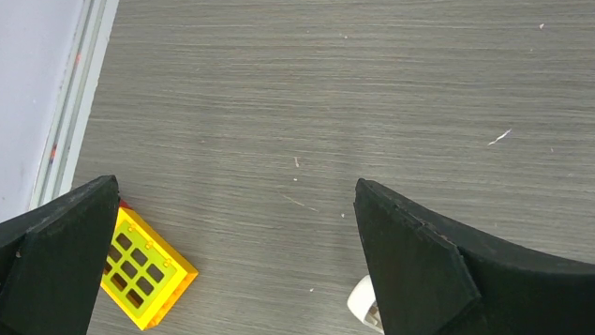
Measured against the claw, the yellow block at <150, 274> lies left.
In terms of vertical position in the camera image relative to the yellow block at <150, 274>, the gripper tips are further up.
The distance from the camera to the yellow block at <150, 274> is 364 mm.
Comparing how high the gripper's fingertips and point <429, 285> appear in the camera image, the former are higher.
